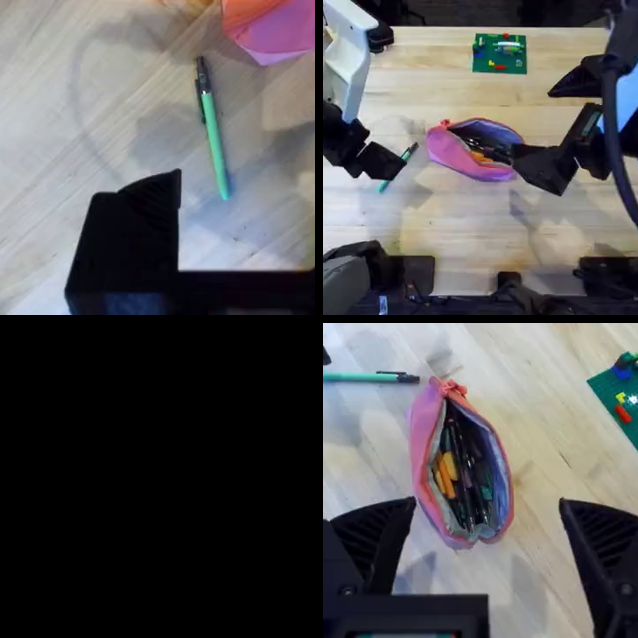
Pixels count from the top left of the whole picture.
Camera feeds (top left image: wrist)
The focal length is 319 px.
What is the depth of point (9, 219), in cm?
35.2
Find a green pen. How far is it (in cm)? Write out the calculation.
Pixel: (212, 135)
Endpoints: (198, 57), (225, 200)
Size in the image = √((225 − 198)² + (200 − 57)²) = 146 px
Actual size ≈ 14.5 cm
Distance = focal length × actual size / size in the image = 319 × 14.5 / 146 = 31.7 cm
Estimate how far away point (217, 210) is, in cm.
34.5
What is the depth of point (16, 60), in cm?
30.3
